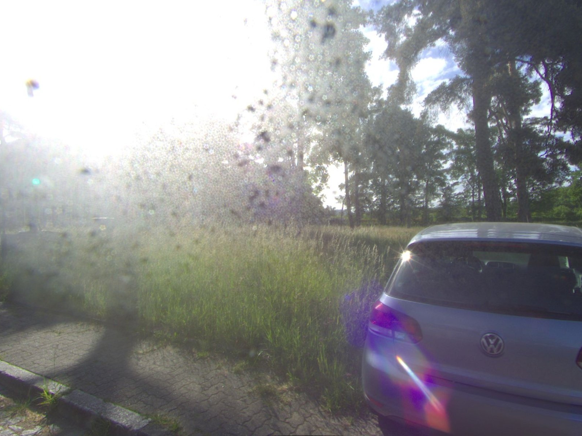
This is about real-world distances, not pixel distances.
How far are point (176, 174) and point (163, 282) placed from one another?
2131 centimetres

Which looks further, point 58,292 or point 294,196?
point 294,196

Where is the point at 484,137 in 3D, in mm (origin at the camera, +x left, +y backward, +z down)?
(-6091, -11049, -2450)

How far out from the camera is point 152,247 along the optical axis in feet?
21.6

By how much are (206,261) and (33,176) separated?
70.0 m

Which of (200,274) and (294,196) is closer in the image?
(200,274)

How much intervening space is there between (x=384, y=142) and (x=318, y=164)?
44.8ft

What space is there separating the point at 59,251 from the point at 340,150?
15.0 m

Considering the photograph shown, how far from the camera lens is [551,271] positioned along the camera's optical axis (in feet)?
6.64

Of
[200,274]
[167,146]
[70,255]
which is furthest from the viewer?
[167,146]

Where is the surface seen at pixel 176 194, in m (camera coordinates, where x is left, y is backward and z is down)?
(9.05, -28.87, -1.76)

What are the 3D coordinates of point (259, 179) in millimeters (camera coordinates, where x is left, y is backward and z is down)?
(1984, -22886, -2354)

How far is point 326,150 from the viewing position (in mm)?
19952

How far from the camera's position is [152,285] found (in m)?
5.58

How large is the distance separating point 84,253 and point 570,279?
309 inches

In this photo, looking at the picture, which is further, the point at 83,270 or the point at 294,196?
the point at 294,196

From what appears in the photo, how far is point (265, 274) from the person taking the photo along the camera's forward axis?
468 centimetres

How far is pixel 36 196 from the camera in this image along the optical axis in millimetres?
60524

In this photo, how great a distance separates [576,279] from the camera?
6.39 feet

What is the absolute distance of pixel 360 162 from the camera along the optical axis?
20.1 meters

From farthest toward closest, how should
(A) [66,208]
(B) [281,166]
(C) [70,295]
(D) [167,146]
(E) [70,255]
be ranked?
(A) [66,208] → (D) [167,146] → (B) [281,166] → (E) [70,255] → (C) [70,295]

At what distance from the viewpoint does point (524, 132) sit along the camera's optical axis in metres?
10.1

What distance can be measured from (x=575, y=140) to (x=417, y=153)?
39.5m
